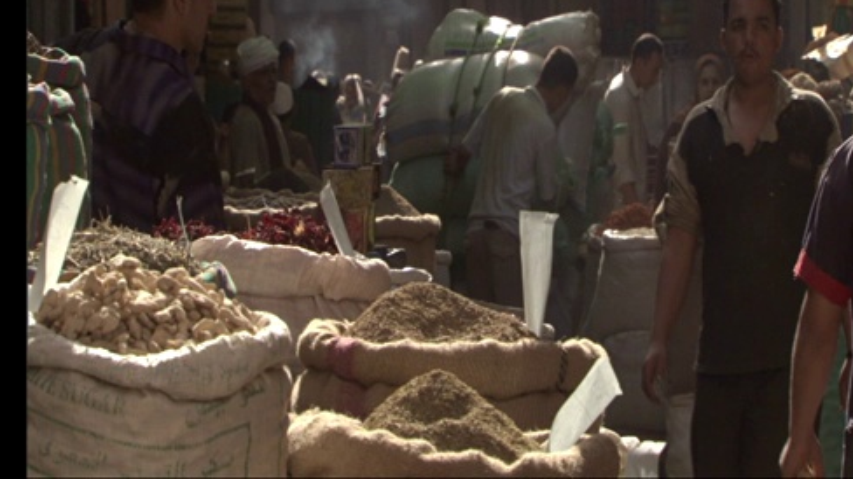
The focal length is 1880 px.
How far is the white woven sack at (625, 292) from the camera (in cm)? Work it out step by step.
Edges: (625, 230), (601, 342)
True size ≈ 40.1 cm
Size in the image = sqrt((625 - 601)^2 + (342 - 230)^2) = 115 px
Distance from the camera = focal length * true size / size in the image = 1880 * 40.1 / 115 = 655.5 cm
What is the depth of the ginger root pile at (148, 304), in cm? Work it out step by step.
Edges: (55, 288), (255, 332)
True size ≈ 30.5 cm
Size in the image = sqrt((255 - 55)^2 + (332 - 288)^2) = 205 px
Distance from the camera = focal length * true size / size in the image = 1880 * 30.5 / 205 = 279.7 cm
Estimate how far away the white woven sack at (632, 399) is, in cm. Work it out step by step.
Edges: (636, 330), (640, 436)
True size ≈ 37.1 cm
Size in the image = sqrt((640 - 636)^2 + (436 - 330)^2) = 106 px
Distance from the camera = focal length * true size / size in the image = 1880 * 37.1 / 106 = 658.0 cm
